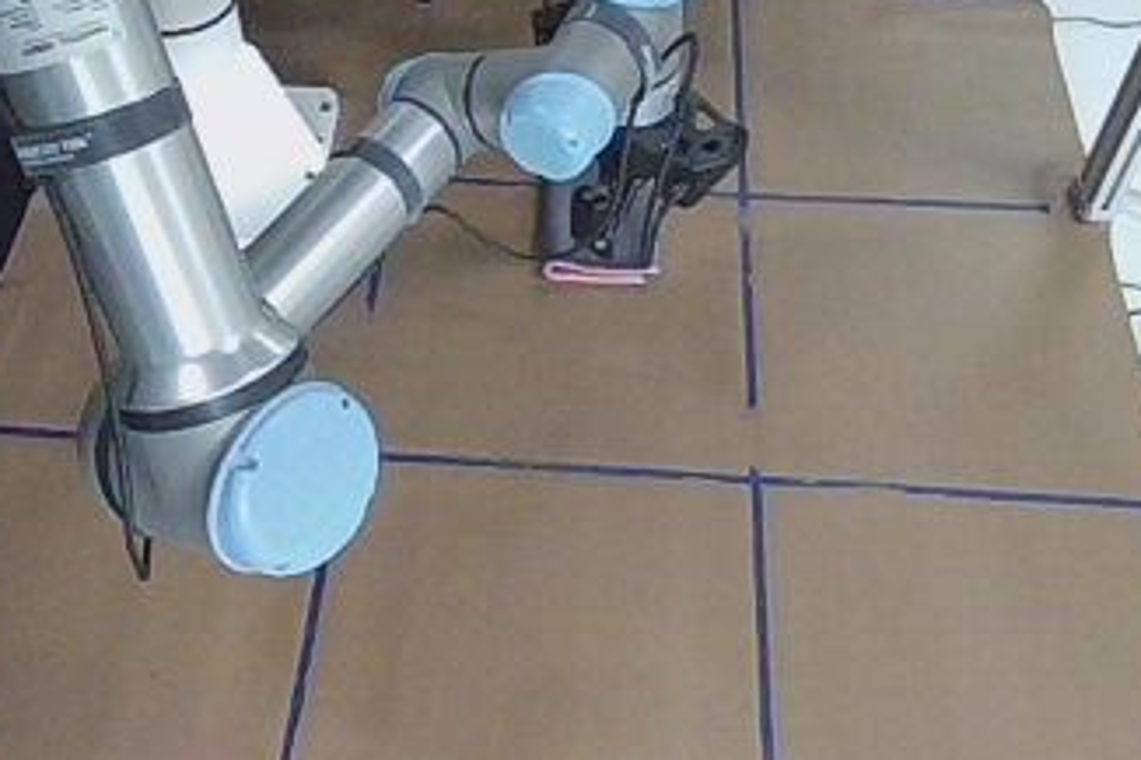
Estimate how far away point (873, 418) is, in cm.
128.0
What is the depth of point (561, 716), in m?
1.092
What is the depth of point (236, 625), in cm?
114.7
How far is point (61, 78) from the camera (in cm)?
64.0
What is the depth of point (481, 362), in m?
1.316
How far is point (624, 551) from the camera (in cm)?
118.8
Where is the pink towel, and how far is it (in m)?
(561, 271), 1.378 m
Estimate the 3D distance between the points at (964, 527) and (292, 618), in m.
0.625
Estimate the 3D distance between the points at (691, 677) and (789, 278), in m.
0.499
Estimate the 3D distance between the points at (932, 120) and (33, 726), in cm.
119.9
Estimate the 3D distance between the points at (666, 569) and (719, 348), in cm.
28.1
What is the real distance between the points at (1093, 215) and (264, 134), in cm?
91.3
